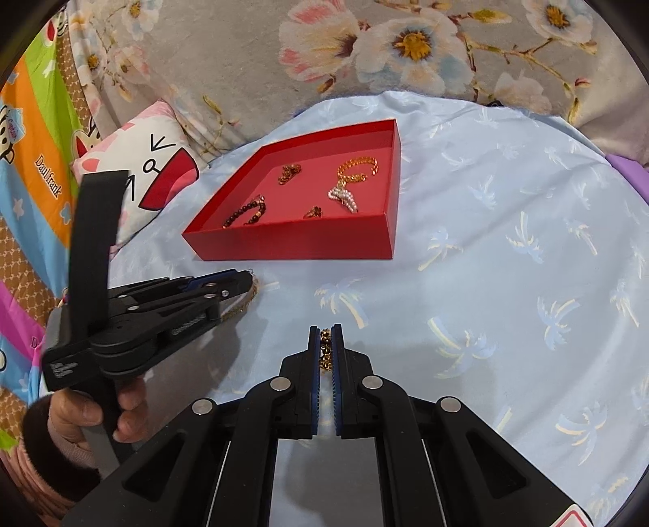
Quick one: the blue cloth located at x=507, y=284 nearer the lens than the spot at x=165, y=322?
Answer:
No.
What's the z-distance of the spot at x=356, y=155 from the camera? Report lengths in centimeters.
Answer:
36.1 cm.
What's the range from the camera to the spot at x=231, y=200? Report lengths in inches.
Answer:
13.6 in.
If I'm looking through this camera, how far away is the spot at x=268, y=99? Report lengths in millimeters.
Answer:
458 mm.
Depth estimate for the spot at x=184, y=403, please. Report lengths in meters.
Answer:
0.167 m.
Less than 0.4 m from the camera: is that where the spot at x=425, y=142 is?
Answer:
Yes.
